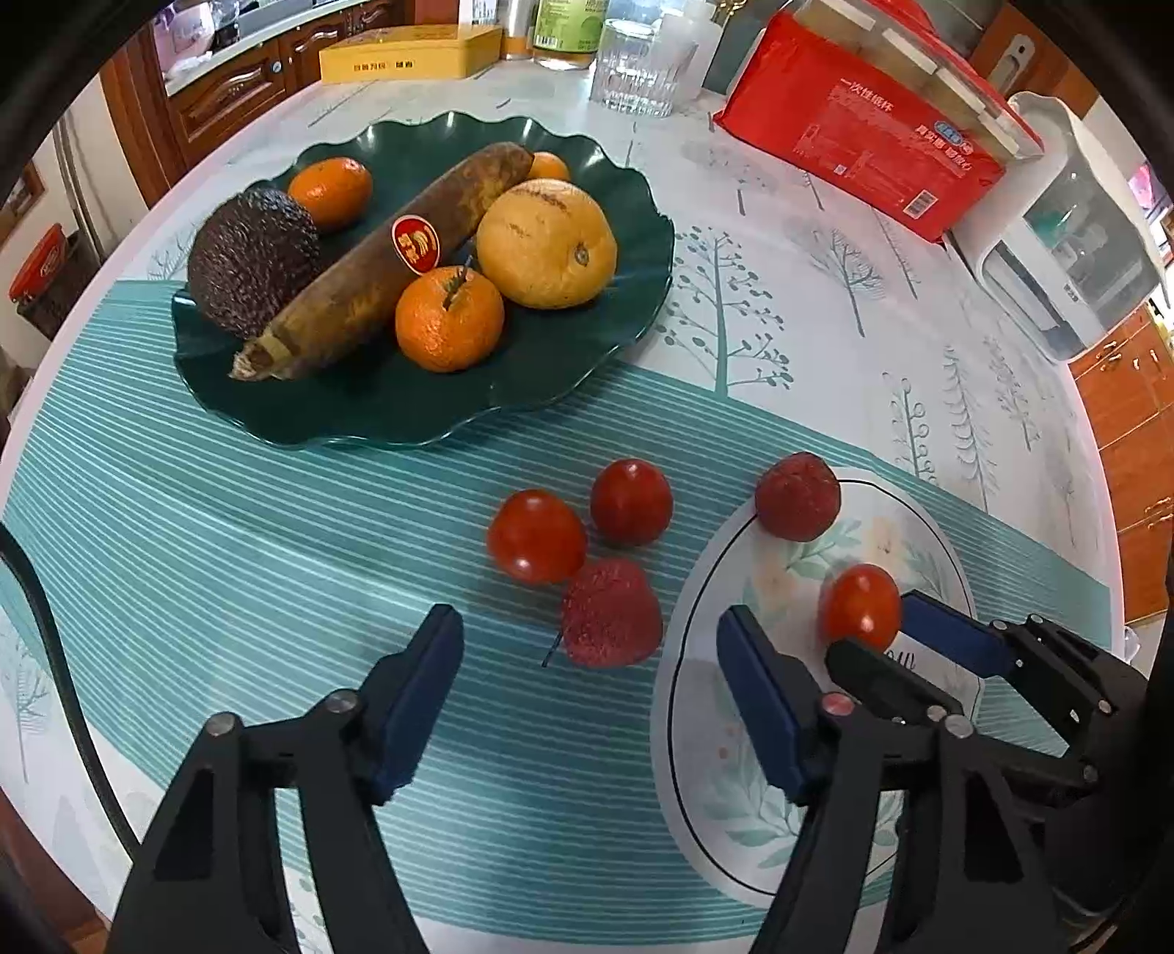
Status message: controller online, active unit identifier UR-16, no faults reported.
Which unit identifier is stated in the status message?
UR-16
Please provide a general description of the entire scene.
The photograph shows a table with a teal striped and tree-patterned covering, on which various fruits and small red items are arranged around dishes. Household items, including bottles, a clear glass and a red package, stand towards the back of the table. Black mechanical grippers extend into view from the lower and right-hand parts of the image.
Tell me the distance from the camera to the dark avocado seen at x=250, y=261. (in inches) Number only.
4.4
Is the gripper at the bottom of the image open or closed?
The gripper at the bottom of the image is open.
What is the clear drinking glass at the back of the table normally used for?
Holding beverages for drinking
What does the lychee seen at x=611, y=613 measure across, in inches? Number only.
1.1
